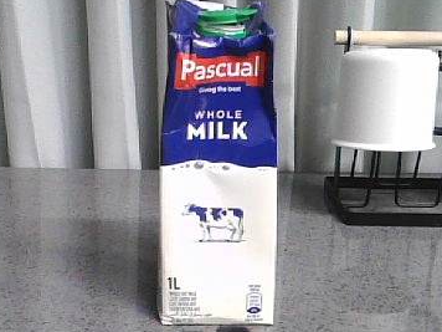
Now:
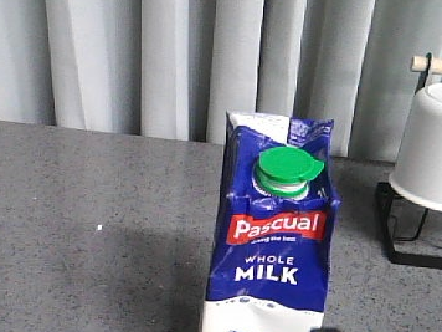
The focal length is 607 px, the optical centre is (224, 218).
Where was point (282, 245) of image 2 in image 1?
[229, 97]
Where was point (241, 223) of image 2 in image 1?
[186, 62]
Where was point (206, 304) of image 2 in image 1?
[161, 169]
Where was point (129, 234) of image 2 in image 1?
[86, 222]
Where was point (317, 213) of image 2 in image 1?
[257, 54]
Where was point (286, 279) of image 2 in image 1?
[236, 135]
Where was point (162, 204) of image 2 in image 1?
[117, 204]
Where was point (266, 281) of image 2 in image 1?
[218, 141]
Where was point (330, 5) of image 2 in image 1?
hidden
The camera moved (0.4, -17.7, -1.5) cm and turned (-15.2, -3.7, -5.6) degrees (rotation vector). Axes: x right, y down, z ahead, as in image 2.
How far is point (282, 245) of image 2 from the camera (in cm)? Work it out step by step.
In image 1: (229, 97)
Lens distortion: small
Without the rotation = (229, 97) rotated by (15.2, 3.7, 5.6) degrees = (292, -82)
Shift in y = -82 − 245 = -327 px
Pixels from centre = -82 − 218 = -300 px
Depth = (focal length × move down − pixels from centre × move ahead) / shift = (607 × (-17.7) − (-300) × (-1.5)) / (-327) = (-10743.9 − 450) / (-327) = -11193.9 / (-327) = 34.2 cm
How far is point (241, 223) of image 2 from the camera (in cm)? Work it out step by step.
In image 1: (186, 62)
Lens distortion: small
Without the rotation = (186, 62) rotated by (15.2, 3.7, 5.6) degrees = (249, -128)
Shift in y = -128 − 223 = -351 px
Pixels from centre = -128 − 218 = -346 px
Depth = (focal length × move down − pixels from centre × move ahead) / shift = (607 × (-17.7) − (-346) × (-1.5)) / (-351) = (-10743.9 − 519) / (-351) = -11262.9 / (-351) = 32.1 cm
